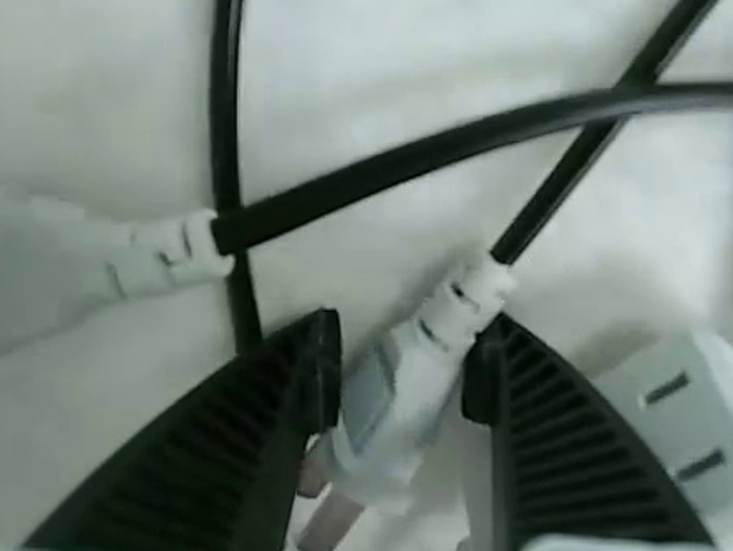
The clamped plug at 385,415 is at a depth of thirteen centimetres.
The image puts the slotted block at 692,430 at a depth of twelve centimetres.
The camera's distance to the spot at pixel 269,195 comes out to thirteen centimetres.
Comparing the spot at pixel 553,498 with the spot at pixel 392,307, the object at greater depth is the spot at pixel 392,307.
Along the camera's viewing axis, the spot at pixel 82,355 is fourteen centimetres out.
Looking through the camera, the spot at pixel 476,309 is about thirteen centimetres away.
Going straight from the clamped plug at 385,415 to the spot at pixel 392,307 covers two centimetres.
